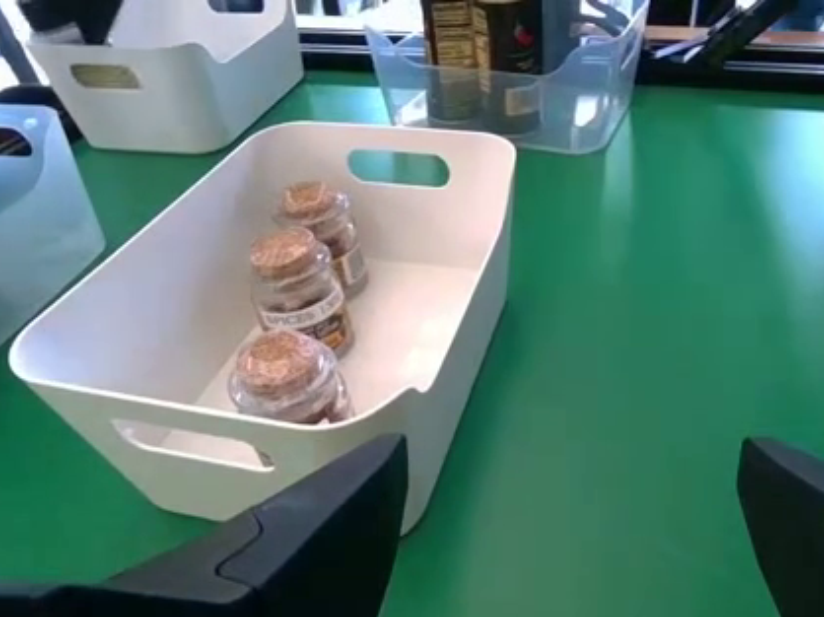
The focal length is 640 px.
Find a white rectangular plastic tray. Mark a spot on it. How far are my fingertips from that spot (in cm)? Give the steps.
Where the fingertips would meet: at (567, 473), depth ≈ 11.0 cm
White rectangular plastic tray: at (162, 91), depth ≈ 45.6 cm
Forward = object depth - fingertip depth = 45.6 - 11.0 = 34.6 cm
Right of the fingertips ≈ -25.9 cm
Down from the fingertips ≈ -21.3 cm
Straight-line distance = √(forward² + right² + down²) = √(34.6² + (-25.9)² + (-21.3)²) = 48.2 cm
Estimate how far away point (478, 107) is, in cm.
46.0
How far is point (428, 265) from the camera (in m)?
0.36
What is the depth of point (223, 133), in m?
0.49
